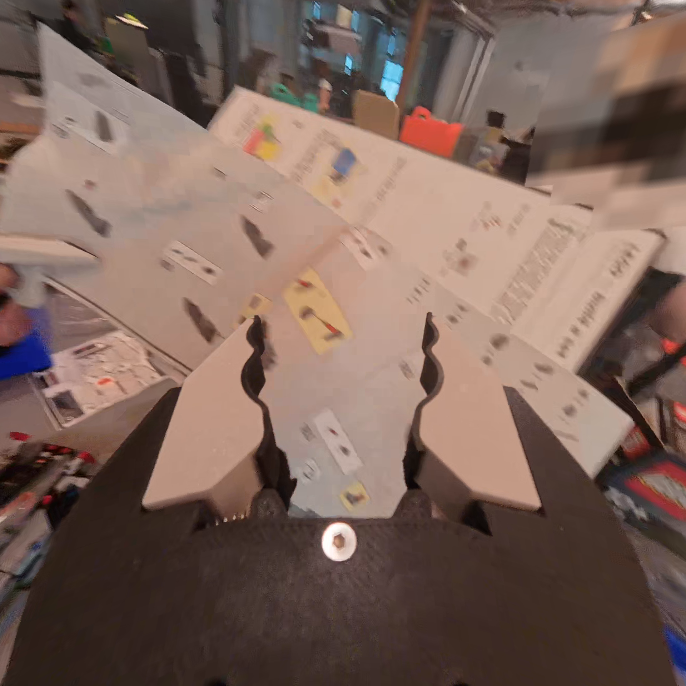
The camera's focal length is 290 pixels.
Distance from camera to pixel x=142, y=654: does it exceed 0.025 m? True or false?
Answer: true
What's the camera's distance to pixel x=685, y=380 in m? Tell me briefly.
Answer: Estimated at 1.930 m.
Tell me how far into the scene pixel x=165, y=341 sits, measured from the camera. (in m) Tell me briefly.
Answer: 0.258 m.
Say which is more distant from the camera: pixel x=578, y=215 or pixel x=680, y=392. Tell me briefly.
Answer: I think pixel x=680, y=392.
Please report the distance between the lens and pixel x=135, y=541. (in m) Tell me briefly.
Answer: The camera is 0.053 m from pixel x=135, y=541.
